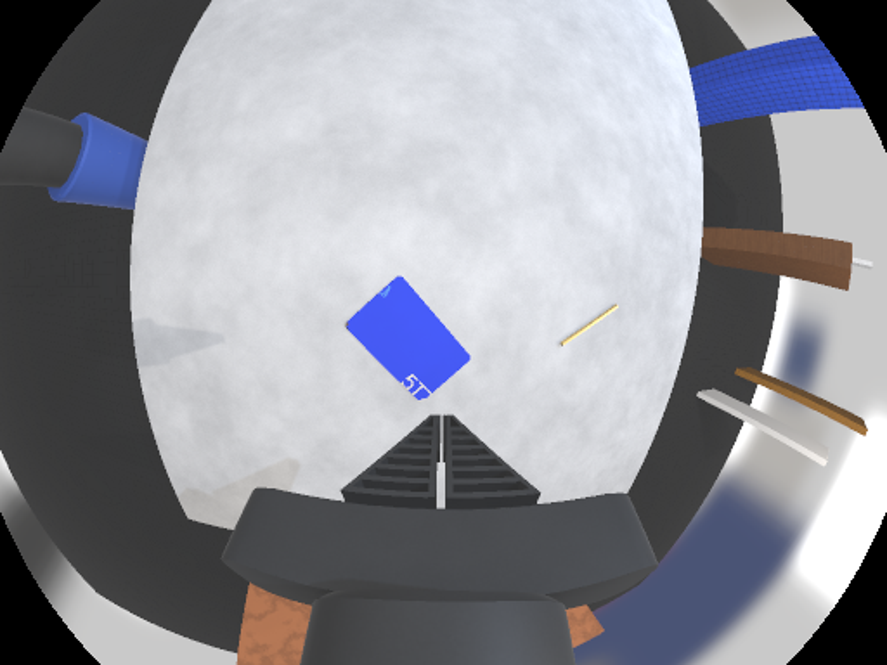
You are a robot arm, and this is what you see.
Are you pointing at the card near column 407, row 338 closely enough that the miss is under 0.014 m? Reply YES or NO.
NO
how much further forward from fingertips to the driver bit near column 589, row 324
Tell me briefly.
Around 0.133 m forward.
how should the end effector move to reach point column 284, row 177, relative to itself
Answer in a sentence.
Move 0.110 m to the left, 0.114 m up and 0.100 m forward.
